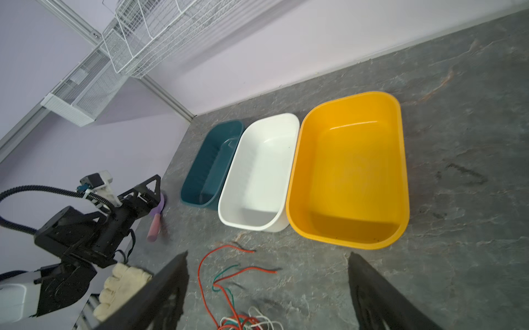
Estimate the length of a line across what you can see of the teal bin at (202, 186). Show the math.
Physical span ≈ 24.6 cm
Opposite edges: (196, 206), (225, 122)
Span in pixels = √((225 − 196)² + (206 − 122)²) = 89 px
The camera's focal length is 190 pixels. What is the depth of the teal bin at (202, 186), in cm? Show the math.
Distance = focal length × physical span / span in pixels = 190 × 24.6 / 89 = 52.5 cm
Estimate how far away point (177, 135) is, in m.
0.893
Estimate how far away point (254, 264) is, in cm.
35.9
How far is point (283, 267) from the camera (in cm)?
32.5
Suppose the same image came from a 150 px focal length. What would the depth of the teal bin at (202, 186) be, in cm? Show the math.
Distance = focal length × physical span / span in pixels = 150 × 24.6 / 89 = 41.5 cm
